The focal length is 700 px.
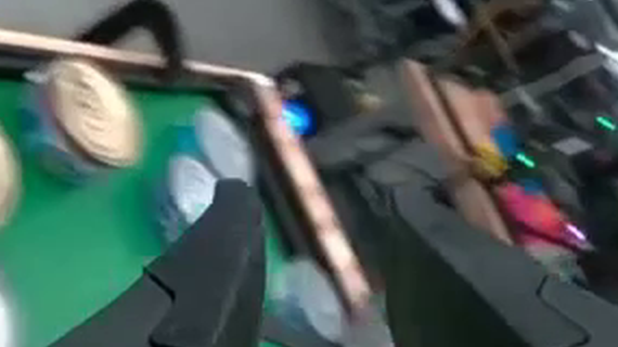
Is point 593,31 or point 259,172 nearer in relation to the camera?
point 259,172

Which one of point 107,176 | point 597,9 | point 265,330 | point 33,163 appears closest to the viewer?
point 33,163

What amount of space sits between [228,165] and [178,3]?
241.7 centimetres

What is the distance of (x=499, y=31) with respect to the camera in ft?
14.24

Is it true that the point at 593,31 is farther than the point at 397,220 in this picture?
Yes

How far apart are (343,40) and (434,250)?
485.1 centimetres

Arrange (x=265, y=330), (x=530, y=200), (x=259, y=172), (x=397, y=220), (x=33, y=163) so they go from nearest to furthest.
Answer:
(x=397, y=220) < (x=33, y=163) < (x=265, y=330) < (x=259, y=172) < (x=530, y=200)

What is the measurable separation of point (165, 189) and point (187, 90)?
0.18 m

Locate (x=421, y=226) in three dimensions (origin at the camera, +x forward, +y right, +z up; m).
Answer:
(0.090, 0.014, -0.006)

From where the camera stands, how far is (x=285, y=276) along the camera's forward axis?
2.260 feet

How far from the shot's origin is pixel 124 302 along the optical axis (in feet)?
0.23

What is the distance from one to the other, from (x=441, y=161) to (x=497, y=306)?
6.705 feet

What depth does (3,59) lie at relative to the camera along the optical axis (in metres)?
0.47

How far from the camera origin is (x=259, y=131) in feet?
2.67

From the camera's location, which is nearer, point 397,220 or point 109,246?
point 397,220

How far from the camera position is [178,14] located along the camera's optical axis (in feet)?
9.43

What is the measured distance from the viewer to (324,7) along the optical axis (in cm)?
492.8

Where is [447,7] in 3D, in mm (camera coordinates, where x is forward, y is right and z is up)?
(4419, 868, 1050)

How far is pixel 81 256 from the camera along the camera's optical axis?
0.48 m

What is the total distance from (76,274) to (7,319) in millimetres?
109

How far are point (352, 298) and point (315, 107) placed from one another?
1.56 m

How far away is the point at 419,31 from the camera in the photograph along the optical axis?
453.5 cm

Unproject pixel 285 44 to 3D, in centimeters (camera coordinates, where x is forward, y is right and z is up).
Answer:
(390.8, -14.0, 72.9)
